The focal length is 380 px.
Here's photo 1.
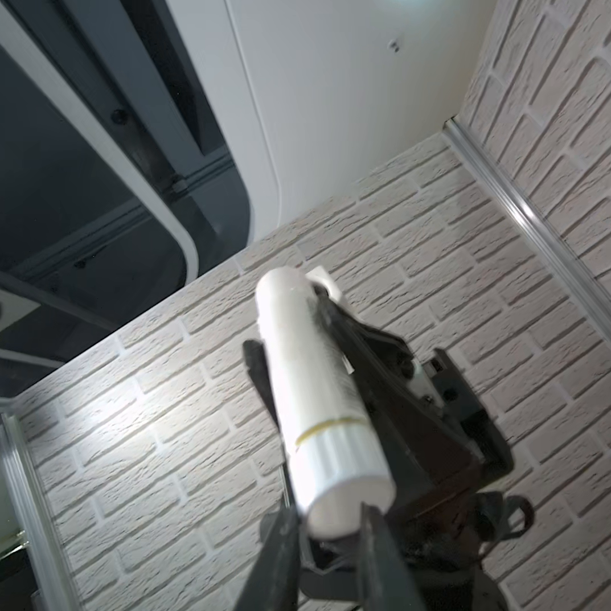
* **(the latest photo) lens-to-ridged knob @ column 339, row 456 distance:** 9 cm
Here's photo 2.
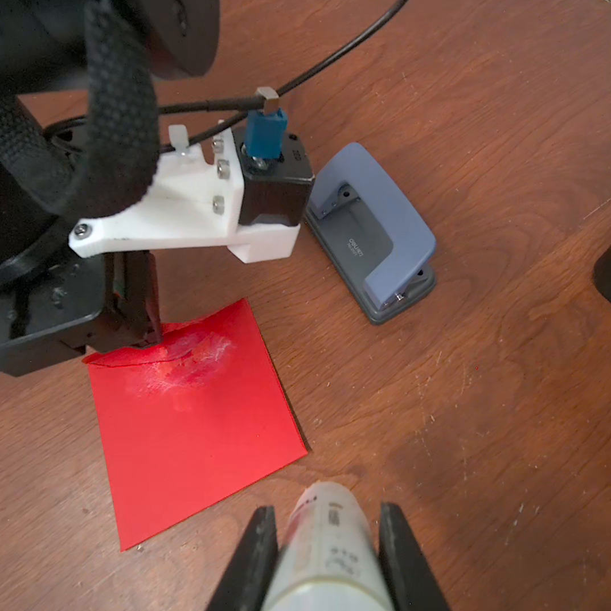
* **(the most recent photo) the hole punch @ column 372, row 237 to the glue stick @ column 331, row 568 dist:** 23 cm
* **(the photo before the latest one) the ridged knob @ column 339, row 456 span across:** 2 cm
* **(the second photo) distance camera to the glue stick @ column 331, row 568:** 6 cm
